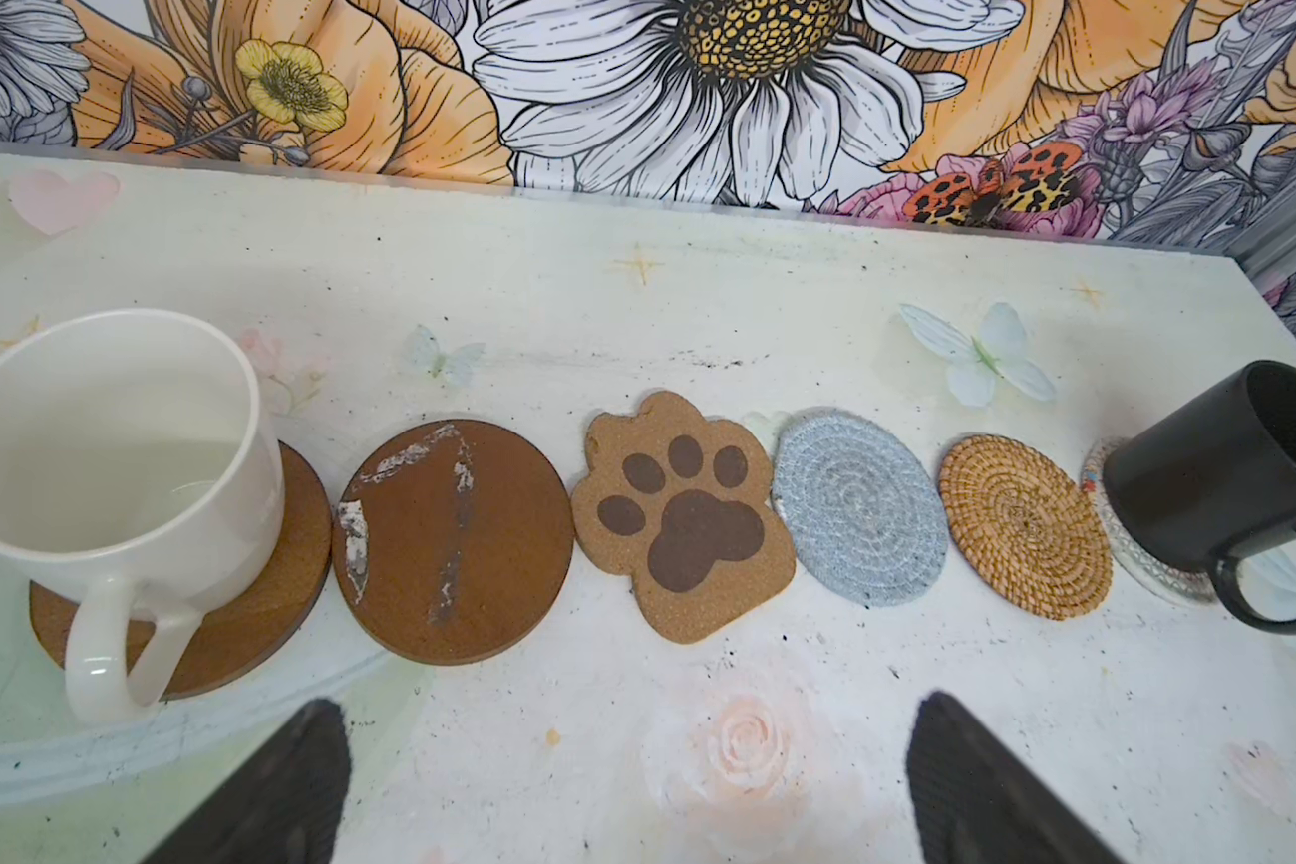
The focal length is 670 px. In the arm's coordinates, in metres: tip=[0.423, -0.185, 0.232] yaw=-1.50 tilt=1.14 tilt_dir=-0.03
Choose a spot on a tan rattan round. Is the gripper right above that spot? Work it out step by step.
Tan rattan round: at (1027, 526)
Going straight down, the gripper lands at: (502, 859)
Error right in the image: about 0.291 m
Error up in the image: about 0.152 m
Image right, in the arm's axes = (cos(yaw), sin(yaw)) = (cos(-1.50), sin(-1.50)) = (0.071, -0.997)
Image up, in the arm's axes = (-sin(yaw), cos(yaw)) = (0.997, 0.071)
Move = error right * image right + error up * image up = 0.291 * (0.071, -0.997) + 0.152 * (0.997, 0.071) = (0.172, -0.279) m
Goal = tip + move = (0.423, -0.185) + (0.172, -0.279) = (0.595, -0.464) m
Distance to move = sqrt(0.172^2 + (-0.279)^2) = 0.328 m
Lined up (within 0.02 m)? 0.328 >= 0.02, so no
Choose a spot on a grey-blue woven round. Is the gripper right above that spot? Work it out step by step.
Grey-blue woven round: at (859, 511)
Going straight down, the gripper lands at: (502, 859)
Error right in the image: about 0.181 m
Error up in the image: about 0.150 m
Image right, in the arm's axes = (cos(yaw), sin(yaw)) = (cos(-1.50), sin(-1.50)) = (0.071, -0.997)
Image up, in the arm's axes = (-sin(yaw), cos(yaw)) = (0.997, 0.071)
Move = error right * image right + error up * image up = 0.181 * (0.071, -0.997) + 0.150 * (0.997, 0.071) = (0.162, -0.170) m
Goal = tip + move = (0.423, -0.185) + (0.162, -0.170) = (0.585, -0.355) m
Distance to move = sqrt(0.162^2 + (-0.170)^2) = 0.235 m
Lined up (within 0.02 m)? 0.235 >= 0.02, so no
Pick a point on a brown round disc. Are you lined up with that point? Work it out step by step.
Brown round disc: at (279, 599)
Going straight down, the gripper lands at: (502, 859)
Error right in the image: about -0.102 m
Error up in the image: about 0.083 m
Image right, in the arm's axes = (cos(yaw), sin(yaw)) = (cos(-1.50), sin(-1.50)) = (0.071, -0.997)
Image up, in the arm's axes = (-sin(yaw), cos(yaw)) = (0.997, 0.071)
Move = error right * image right + error up * image up = -0.102 * (0.071, -0.997) + 0.083 * (0.997, 0.071) = (0.076, 0.108) m
Goal = tip + move = (0.423, -0.185) + (0.076, 0.108) = (0.499, -0.077) m
Distance to move = sqrt(0.076^2 + 0.108^2) = 0.132 m
Lined up (within 0.02 m)? 0.132 >= 0.02, so no
